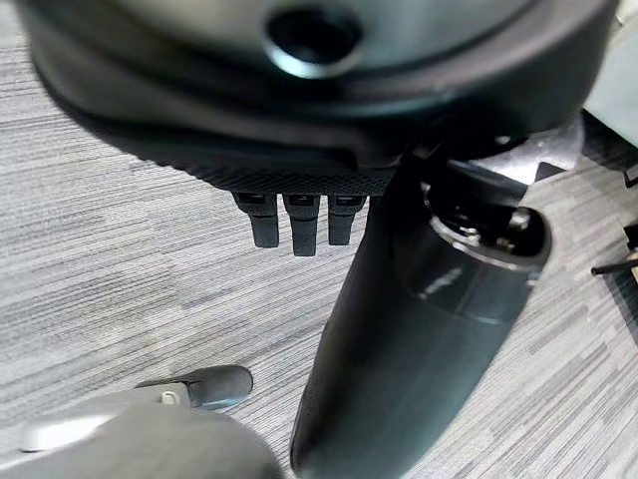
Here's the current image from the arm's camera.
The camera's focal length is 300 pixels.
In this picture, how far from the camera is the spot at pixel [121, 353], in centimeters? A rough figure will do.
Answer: About 49 centimeters
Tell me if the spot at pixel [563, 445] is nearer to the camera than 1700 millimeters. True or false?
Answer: True
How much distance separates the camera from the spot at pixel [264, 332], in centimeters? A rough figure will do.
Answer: About 57 centimeters
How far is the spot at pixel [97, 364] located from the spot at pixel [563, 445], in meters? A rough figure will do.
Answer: About 1.07 meters
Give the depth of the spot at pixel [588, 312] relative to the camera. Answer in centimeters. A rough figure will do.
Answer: About 93 centimeters
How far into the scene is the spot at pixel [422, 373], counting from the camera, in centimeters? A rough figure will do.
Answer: About 7 centimeters
